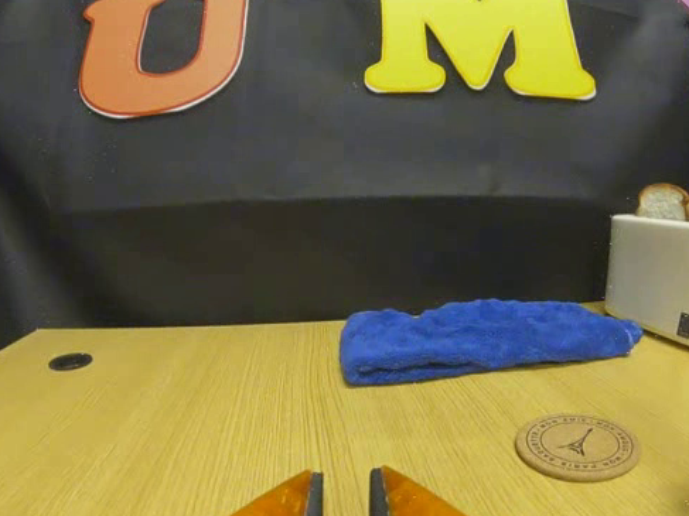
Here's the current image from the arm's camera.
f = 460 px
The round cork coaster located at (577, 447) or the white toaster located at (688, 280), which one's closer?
The round cork coaster

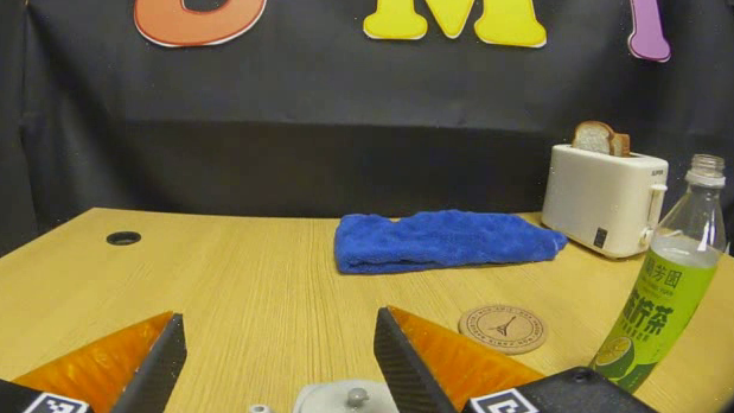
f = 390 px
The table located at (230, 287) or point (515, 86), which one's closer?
The table located at (230, 287)

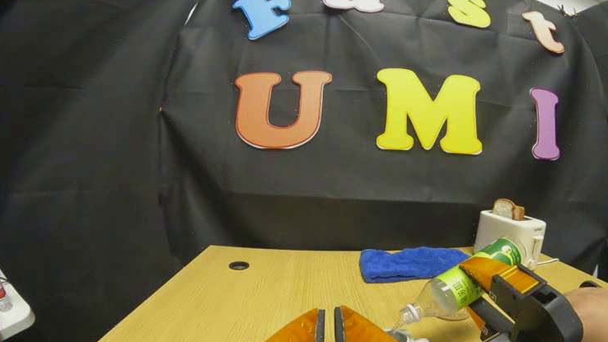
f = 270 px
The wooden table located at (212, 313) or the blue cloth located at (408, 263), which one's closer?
The wooden table

